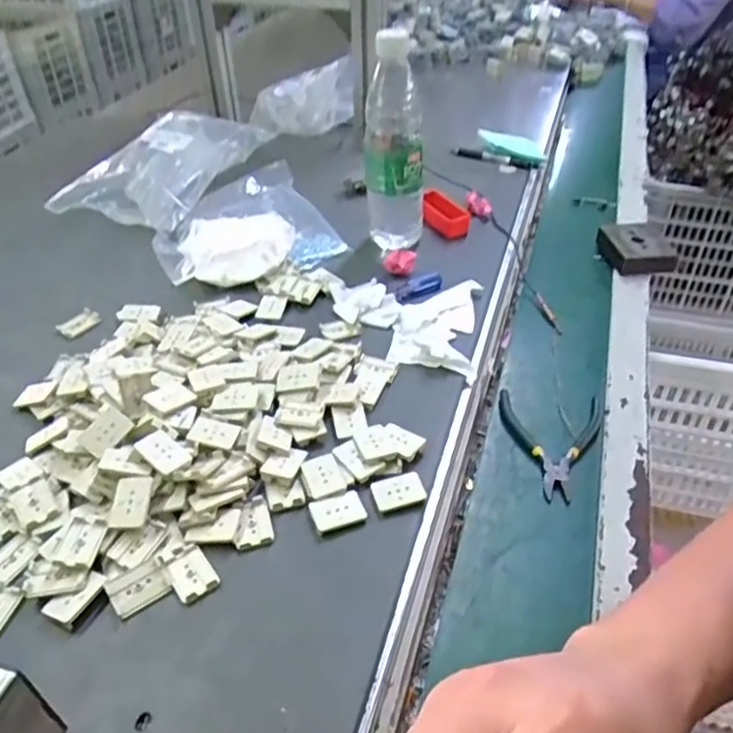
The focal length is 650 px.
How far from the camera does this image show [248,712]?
1.247ft

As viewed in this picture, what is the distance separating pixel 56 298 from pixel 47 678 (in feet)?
1.409

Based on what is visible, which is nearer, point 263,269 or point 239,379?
point 239,379

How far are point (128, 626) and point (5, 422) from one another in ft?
0.801

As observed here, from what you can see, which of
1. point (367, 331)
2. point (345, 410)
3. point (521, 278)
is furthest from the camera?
point (521, 278)

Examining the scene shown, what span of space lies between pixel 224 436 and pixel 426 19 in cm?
103.3

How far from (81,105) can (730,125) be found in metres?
1.984

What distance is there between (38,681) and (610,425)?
18.80 inches

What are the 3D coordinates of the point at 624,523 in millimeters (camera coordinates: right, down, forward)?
(201, 122, 509)

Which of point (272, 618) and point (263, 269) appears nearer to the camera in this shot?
point (272, 618)

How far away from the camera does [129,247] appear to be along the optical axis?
0.748 m

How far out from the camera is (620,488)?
0.532 m

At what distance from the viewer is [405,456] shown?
0.511 meters

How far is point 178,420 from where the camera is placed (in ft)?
1.718

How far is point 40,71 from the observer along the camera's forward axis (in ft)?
6.791

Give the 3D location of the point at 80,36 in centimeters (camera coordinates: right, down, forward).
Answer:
(-95.8, -110.4, 218.6)

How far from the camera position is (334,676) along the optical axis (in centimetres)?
39.6

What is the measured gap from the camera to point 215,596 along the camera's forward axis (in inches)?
17.18

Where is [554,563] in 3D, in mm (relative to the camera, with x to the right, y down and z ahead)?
(139, 146, 484)

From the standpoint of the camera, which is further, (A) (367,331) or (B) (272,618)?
(A) (367,331)

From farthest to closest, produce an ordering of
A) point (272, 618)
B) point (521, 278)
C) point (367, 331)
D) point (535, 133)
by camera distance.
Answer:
point (535, 133), point (521, 278), point (367, 331), point (272, 618)

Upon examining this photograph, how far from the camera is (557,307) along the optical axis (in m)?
0.710

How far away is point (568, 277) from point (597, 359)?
148mm
